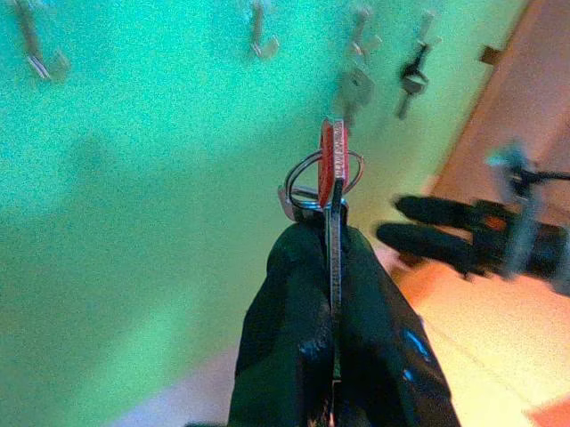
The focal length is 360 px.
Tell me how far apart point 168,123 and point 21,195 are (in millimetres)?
66

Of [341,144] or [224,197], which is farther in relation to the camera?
[224,197]

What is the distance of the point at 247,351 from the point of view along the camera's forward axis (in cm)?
6.3

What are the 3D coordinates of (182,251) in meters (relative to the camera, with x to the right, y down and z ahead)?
(-0.066, 0.024, 0.225)

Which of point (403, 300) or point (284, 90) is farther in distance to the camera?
point (284, 90)

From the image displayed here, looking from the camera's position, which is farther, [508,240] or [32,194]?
[508,240]

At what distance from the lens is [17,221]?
14.3 centimetres

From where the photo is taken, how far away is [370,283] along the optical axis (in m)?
0.068

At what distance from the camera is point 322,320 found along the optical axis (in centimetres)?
6.4

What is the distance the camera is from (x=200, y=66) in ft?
0.539

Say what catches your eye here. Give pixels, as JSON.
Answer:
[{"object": "metal ring", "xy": [307, 178]}]

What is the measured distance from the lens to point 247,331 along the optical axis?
67 millimetres

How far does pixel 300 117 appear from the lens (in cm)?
23.3

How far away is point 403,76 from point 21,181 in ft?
0.900

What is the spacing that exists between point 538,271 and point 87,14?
0.313 metres

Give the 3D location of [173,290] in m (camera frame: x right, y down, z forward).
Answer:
(-0.077, 0.051, 0.241)

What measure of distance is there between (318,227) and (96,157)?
112 millimetres

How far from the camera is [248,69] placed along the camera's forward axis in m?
0.184
